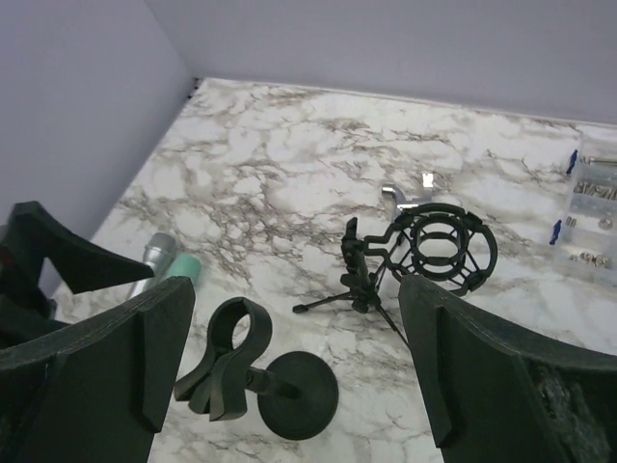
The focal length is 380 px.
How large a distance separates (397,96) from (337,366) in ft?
1.62

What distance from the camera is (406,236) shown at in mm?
361

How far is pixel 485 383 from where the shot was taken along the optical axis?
0.254ft

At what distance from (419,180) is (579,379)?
58.6 cm

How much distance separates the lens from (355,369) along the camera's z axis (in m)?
0.50

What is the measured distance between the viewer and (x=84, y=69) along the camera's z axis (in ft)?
2.26

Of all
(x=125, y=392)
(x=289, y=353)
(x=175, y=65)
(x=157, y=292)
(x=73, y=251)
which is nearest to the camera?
(x=125, y=392)

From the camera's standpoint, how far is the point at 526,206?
1.783ft

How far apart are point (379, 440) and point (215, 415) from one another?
254mm

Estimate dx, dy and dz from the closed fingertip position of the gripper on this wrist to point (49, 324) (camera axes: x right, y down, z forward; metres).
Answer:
(-0.179, 0.045, 0.116)

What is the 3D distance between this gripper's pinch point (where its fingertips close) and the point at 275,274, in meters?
0.45

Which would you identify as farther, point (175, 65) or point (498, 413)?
point (175, 65)

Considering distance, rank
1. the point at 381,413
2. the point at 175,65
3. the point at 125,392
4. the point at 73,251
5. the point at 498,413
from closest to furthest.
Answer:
1. the point at 498,413
2. the point at 125,392
3. the point at 73,251
4. the point at 381,413
5. the point at 175,65

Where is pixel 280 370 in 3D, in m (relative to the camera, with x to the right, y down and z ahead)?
(-0.042, 0.186, 0.512)

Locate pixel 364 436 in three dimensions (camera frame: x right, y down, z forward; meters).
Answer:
(0.066, 0.249, 0.462)

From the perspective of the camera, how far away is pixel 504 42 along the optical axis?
54.1 cm

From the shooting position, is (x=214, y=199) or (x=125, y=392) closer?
(x=125, y=392)

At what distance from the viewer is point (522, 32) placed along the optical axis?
51.7 cm

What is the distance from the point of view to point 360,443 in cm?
46.0

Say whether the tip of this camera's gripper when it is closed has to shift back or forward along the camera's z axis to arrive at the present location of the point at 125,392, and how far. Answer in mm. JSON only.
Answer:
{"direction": "back", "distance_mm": 54}

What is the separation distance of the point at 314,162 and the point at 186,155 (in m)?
0.28

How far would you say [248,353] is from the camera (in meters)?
0.32

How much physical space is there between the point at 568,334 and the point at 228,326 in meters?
0.41

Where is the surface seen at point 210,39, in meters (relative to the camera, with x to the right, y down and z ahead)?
(-0.210, -0.406, 0.785)

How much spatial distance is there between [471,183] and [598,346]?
270 millimetres

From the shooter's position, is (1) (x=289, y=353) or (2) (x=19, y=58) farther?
(2) (x=19, y=58)

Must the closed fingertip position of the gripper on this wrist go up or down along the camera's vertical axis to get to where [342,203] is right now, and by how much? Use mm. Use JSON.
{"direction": "up", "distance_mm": 70}
